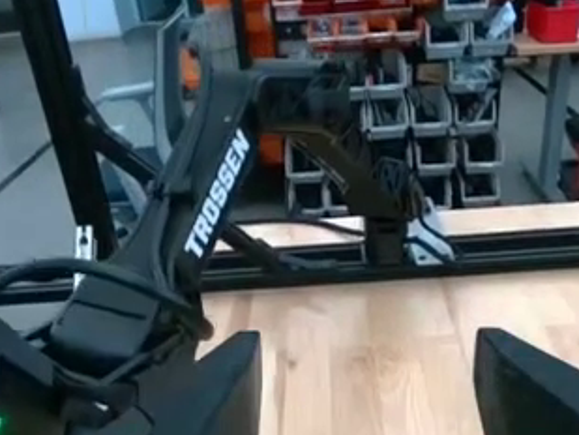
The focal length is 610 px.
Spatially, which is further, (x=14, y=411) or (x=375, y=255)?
(x=375, y=255)

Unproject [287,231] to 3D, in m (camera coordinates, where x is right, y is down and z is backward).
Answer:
(-0.002, 0.022, -0.909)

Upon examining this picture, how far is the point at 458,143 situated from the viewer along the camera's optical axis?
2.401 metres

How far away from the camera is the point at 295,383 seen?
614 mm

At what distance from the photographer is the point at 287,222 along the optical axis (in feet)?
3.082

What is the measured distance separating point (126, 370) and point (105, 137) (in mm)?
450

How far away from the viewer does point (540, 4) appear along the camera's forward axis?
91.55 inches

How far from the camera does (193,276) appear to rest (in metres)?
0.379

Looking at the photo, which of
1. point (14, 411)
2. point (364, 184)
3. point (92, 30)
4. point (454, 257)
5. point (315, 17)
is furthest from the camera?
point (92, 30)

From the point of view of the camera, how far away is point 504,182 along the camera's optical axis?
9.795 feet

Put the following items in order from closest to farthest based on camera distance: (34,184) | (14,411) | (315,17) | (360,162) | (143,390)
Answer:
(14,411)
(143,390)
(360,162)
(315,17)
(34,184)

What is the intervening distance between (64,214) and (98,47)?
272.9cm

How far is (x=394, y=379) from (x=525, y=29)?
223.8 cm

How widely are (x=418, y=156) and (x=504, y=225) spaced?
1.599 metres

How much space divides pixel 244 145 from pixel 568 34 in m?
2.282

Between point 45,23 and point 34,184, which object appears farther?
point 34,184

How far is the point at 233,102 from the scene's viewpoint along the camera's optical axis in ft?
1.393

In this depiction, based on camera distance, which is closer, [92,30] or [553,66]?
[553,66]

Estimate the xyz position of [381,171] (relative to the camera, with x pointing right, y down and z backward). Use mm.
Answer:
(108, -53, -711)

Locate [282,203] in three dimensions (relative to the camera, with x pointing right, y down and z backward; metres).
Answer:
(-0.033, -0.063, -2.869)

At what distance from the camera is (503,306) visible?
2.296 ft

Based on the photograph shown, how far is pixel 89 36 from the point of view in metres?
5.691

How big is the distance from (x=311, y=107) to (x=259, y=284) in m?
0.348
